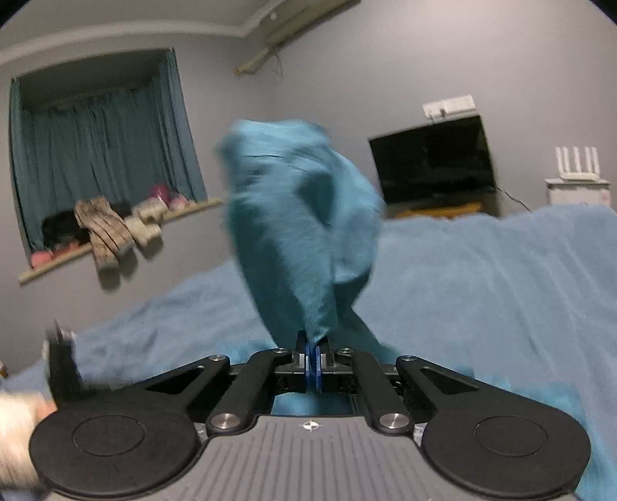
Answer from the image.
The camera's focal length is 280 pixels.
- the spot at pixel 85,136 observed depth (centimeters): 191.6
- the spot at pixel 209,328/the spot at pixel 374,305 farther from lens: spot at pixel 209,328
- range to the spot at pixel 401,287 (centimeters): 50.2
- the spot at pixel 111,259 z distance from camera (centimeters): 178.9
- larger camera distance the spot at pixel 329,444 or the spot at pixel 77,267: spot at pixel 77,267
- the spot at pixel 209,328 → the spot at pixel 329,444 length (centimeters): 56.4
- line length the spot at pixel 401,287 to the spot at pixel 111,259 (centimeters): 212.1
